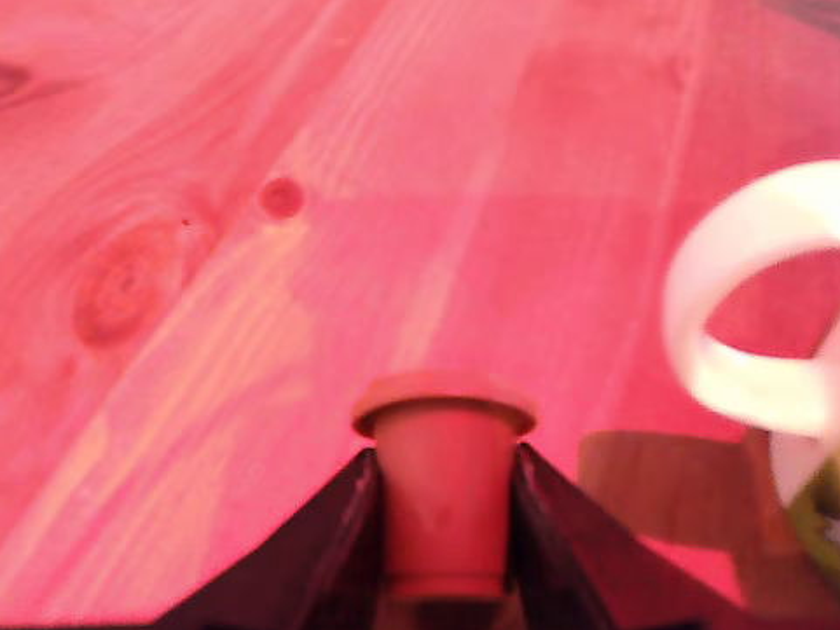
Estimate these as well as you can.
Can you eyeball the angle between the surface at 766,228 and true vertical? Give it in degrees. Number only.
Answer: 38
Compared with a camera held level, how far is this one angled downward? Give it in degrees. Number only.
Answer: 53
